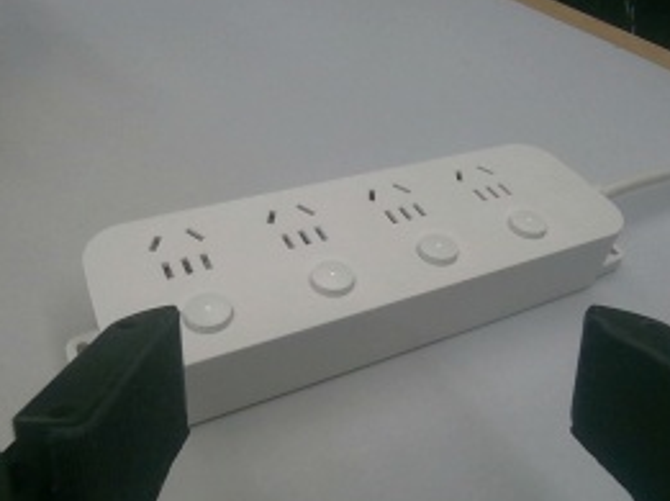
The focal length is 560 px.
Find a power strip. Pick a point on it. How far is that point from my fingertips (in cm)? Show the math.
Where the fingertips would meet: pixel (361, 335), depth ≈ 11.2 cm
Power strip: pixel (319, 276), depth ≈ 18.2 cm
Forward = object depth - fingertip depth = 18.2 - 11.2 = 7.0 cm
Right of the fingertips ≈ -0.8 cm
Down from the fingertips ≈ -1.5 cm
Straight-line distance = √(forward² + right² + down²) = √(7.0² + (-0.8)² + (-1.5)²) = 7.2 cm
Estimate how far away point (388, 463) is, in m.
0.17
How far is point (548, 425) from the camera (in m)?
0.19
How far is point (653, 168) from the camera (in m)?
0.31
